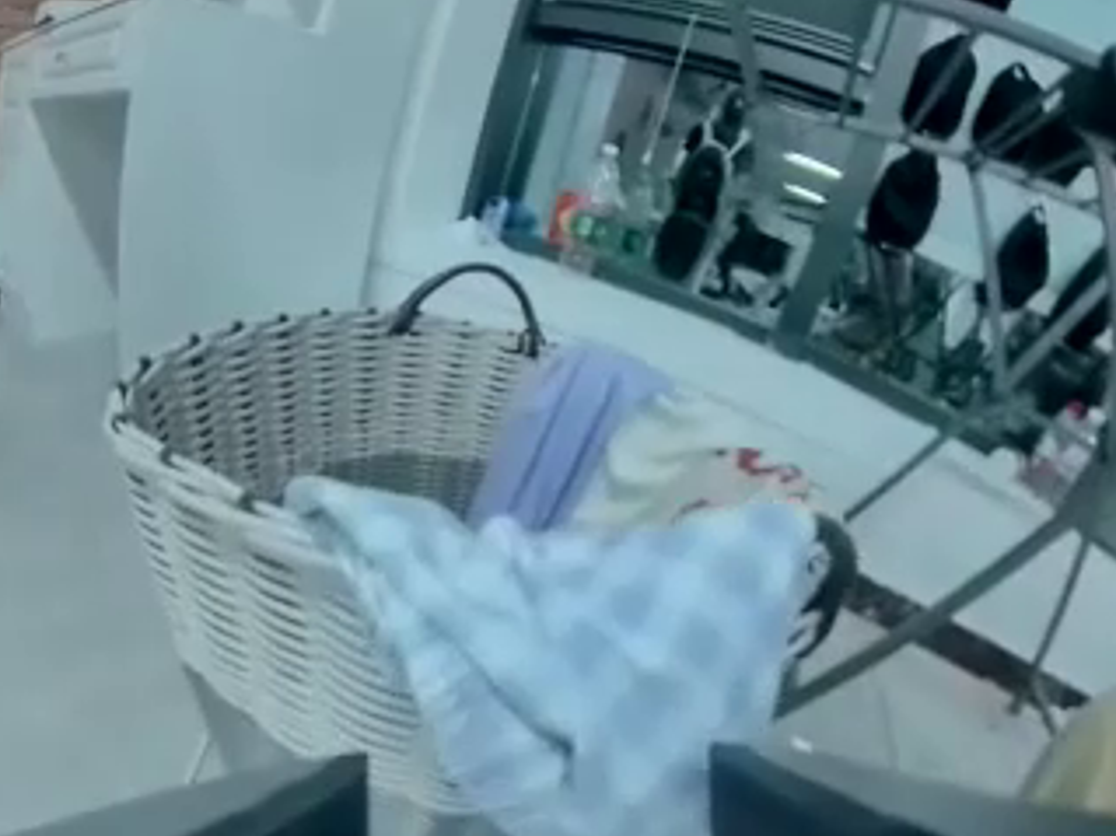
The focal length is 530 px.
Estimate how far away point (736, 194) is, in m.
1.232
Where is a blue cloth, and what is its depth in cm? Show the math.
Location: (564, 414)
Endpoints: (511, 404), (594, 469)
Apparent span = sqrt((594 - 511)^2 + (469 - 404)^2) = 105 px
Actual span ≈ 9.5 cm
Depth = focal length * actual span / apparent span = 530 * 9.5 / 105 = 48.0 cm
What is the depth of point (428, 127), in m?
1.086
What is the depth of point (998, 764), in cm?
70.8
